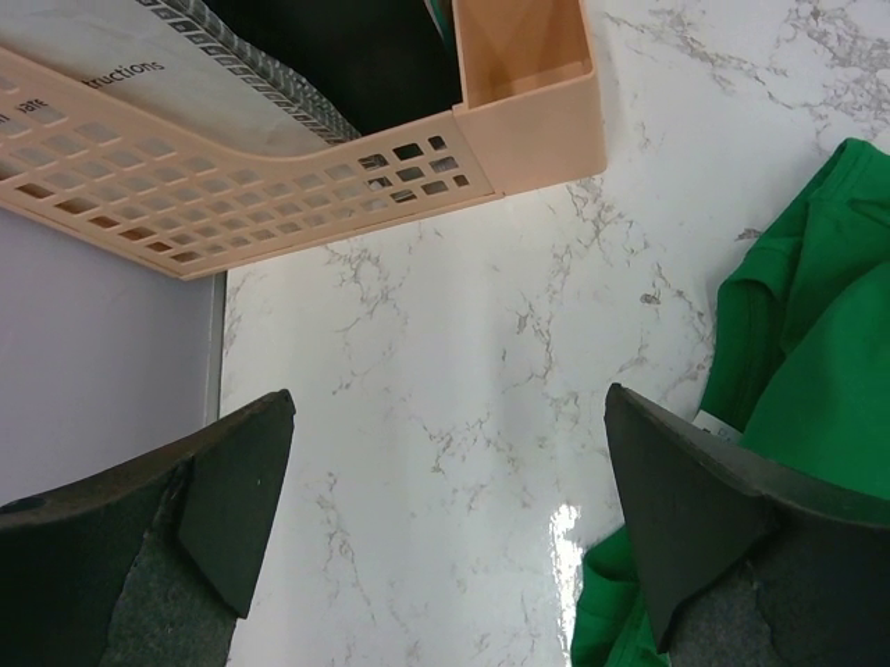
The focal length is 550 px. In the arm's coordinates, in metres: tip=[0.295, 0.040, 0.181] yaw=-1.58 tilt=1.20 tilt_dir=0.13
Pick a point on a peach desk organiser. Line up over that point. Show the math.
Peach desk organiser: pixel (189, 207)
Spot straight below the gripper: (553, 451)
Gap right in the picture ≈ -0.194 m
Gap up in the picture ≈ 0.141 m
Picture right, in the arm's axes = (cos(yaw), sin(yaw)) = (cos(-1.58), sin(-1.58)) = (-0.009, -1.000)
Picture up, in the arm's axes = (-sin(yaw), cos(yaw)) = (1.000, -0.009)
Move = gap right × picture right + gap up × picture up = -0.194 × (-0.009, -1.000) + 0.141 × (1.000, -0.009) = (0.143, 0.193) m
New position = tip + move = (0.295, 0.040) + (0.143, 0.193) = (0.438, 0.233) m
Length of the move = √(0.143² + 0.193²) = 0.240 m
Lined up to begin with (within 0.02 m)? 0.240 ≥ 0.02, so no
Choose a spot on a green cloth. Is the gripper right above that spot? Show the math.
Green cloth: pixel (798, 381)
Spot straight below the gripper: (553, 451)
Gap right in the picture ≈ 0.116 m
Gap up in the picture ≈ 0.023 m
Picture right, in the arm's axes = (cos(yaw), sin(yaw)) = (cos(-1.58), sin(-1.58)) = (-0.009, -1.000)
Picture up, in the arm's axes = (-sin(yaw), cos(yaw)) = (1.000, -0.009)
Move = gap right × picture right + gap up × picture up = 0.116 × (-0.009, -1.000) + 0.023 × (1.000, -0.009) = (0.022, -0.116) m
New position = tip + move = (0.295, 0.040) + (0.022, -0.116) = (0.317, -0.076) m
Length of the move = √(0.022² + (-0.116)²) = 0.118 m
Lined up (within 0.02 m)? 0.118 ≥ 0.02, so no
